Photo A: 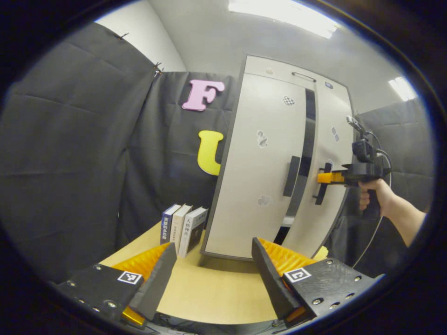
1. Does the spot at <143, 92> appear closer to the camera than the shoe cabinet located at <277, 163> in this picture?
no
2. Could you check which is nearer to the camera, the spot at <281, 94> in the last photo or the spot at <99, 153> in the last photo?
the spot at <281, 94> in the last photo
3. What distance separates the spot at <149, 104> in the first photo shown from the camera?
1054 mm
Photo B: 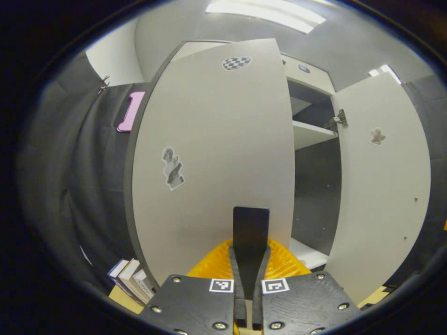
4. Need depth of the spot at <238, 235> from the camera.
116 mm
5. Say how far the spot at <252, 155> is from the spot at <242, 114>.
73 mm
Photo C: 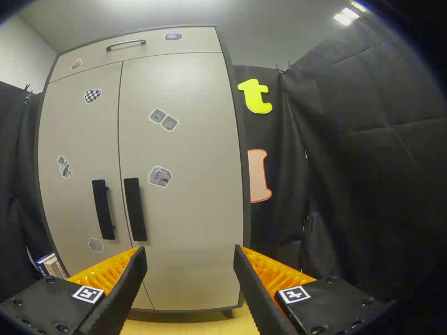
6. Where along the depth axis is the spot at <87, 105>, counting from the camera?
302 mm
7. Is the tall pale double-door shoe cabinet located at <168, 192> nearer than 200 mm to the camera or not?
no
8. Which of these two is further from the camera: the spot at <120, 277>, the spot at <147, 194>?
the spot at <147, 194>
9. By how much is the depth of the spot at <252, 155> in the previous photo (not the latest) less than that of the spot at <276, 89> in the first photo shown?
308 mm
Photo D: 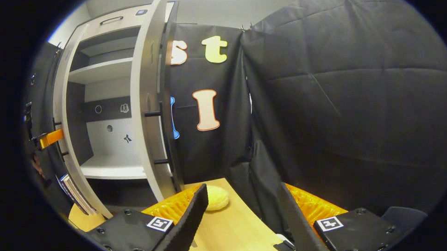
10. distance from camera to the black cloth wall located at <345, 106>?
410 mm
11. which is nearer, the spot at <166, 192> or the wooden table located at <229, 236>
the spot at <166, 192>
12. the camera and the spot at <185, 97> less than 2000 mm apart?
yes
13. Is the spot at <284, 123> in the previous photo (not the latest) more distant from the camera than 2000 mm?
no
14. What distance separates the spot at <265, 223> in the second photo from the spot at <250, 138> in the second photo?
136 mm
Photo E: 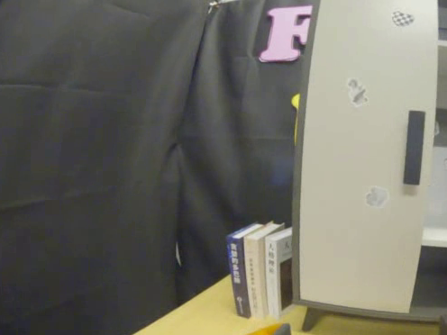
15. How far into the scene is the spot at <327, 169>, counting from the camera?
577 mm
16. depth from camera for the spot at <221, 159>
1366 mm
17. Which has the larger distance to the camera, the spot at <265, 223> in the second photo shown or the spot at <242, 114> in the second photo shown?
the spot at <242, 114> in the second photo shown
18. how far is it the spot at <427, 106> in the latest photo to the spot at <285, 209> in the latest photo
862 mm
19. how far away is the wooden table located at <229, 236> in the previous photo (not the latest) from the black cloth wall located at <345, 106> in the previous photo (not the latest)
764 mm
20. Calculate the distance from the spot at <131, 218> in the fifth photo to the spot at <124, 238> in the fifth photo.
101 mm
